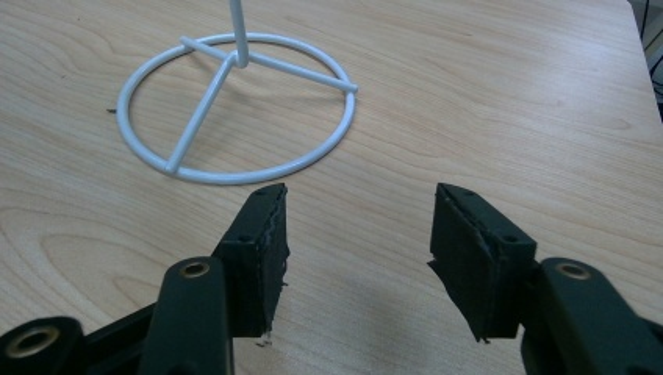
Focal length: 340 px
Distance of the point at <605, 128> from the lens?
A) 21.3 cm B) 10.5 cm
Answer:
A) 21.3 cm
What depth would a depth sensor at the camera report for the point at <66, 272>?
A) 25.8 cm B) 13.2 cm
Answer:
B) 13.2 cm
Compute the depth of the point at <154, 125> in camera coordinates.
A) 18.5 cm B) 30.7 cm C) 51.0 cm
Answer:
A) 18.5 cm
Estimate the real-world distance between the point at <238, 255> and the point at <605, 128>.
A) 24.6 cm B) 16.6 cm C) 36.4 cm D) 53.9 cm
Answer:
A) 24.6 cm
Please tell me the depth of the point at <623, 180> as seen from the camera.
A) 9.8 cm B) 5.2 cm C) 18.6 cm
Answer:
C) 18.6 cm
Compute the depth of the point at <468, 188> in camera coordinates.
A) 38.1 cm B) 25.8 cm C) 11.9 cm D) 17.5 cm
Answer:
D) 17.5 cm
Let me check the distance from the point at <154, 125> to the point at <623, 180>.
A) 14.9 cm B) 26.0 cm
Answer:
B) 26.0 cm
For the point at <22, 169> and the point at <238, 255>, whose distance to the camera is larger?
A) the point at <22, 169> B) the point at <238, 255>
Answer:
A) the point at <22, 169>
